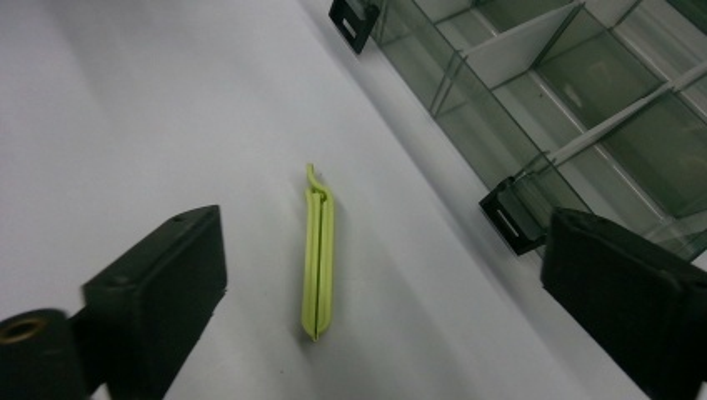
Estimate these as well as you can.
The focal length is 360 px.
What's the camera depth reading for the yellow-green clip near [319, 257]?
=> 13.5 centimeters
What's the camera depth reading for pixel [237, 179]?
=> 15.5 centimeters
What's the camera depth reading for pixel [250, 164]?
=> 15.8 centimeters
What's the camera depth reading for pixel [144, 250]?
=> 6.9 centimeters
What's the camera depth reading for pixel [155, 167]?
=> 15.4 centimeters
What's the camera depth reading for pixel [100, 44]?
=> 17.5 centimeters
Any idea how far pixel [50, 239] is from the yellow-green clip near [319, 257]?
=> 10.6 centimeters
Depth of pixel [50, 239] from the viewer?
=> 14.1 centimeters
